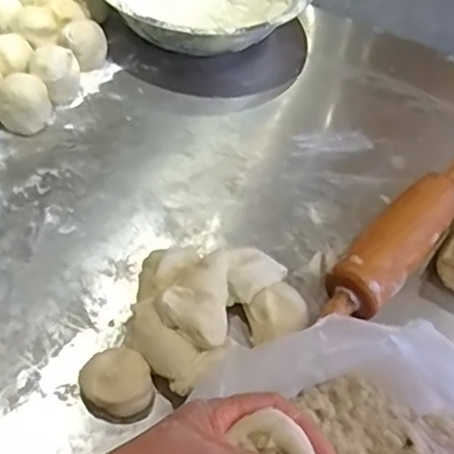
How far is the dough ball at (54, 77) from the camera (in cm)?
67.3
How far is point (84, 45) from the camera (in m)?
0.684
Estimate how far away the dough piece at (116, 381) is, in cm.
47.5
